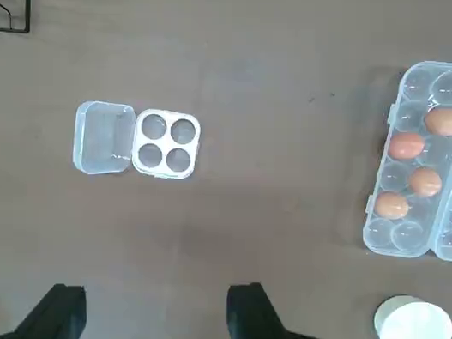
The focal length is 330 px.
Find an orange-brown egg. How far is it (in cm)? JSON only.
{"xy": [405, 144], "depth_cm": 49.8}
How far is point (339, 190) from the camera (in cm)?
56.4
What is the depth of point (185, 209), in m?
0.58
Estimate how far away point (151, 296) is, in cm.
62.1
